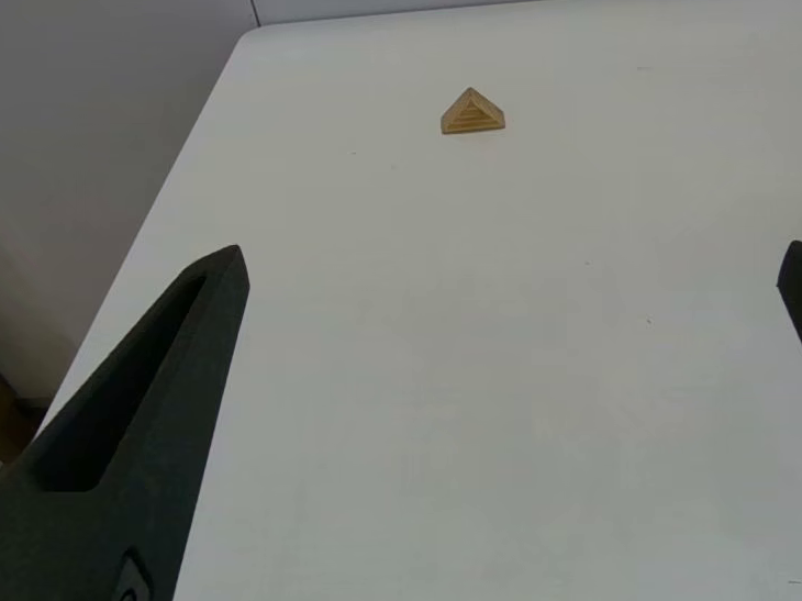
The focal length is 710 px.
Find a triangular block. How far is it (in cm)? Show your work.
Position in the image: (474, 114)
Edges: (444, 112), (496, 107)
Span in pixels = sqrt((496 - 444)^2 + (112 - 107)^2) = 52 px
Actual span: about 4.0 cm
Distance from the camera = focal length * actual span / span in pixels = 710 * 4.0 / 52 = 54.6 cm
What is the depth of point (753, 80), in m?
0.551
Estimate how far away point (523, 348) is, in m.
0.376
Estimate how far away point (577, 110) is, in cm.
54.1
